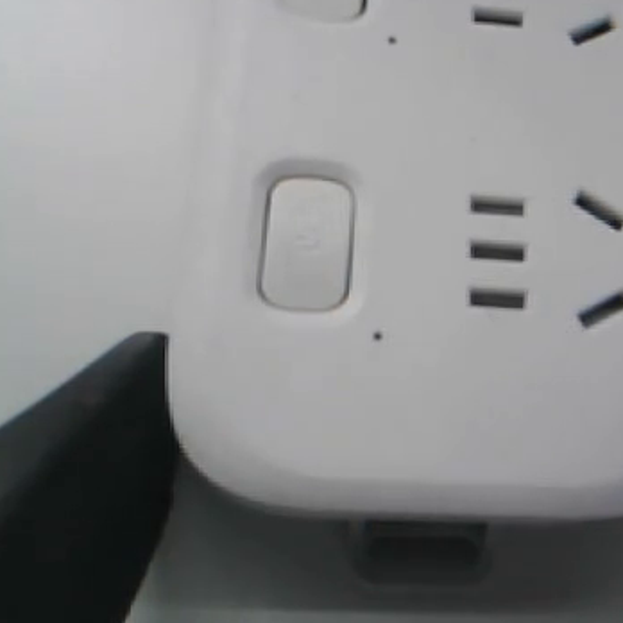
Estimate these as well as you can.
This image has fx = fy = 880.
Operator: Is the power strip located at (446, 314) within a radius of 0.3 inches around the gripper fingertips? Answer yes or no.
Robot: no
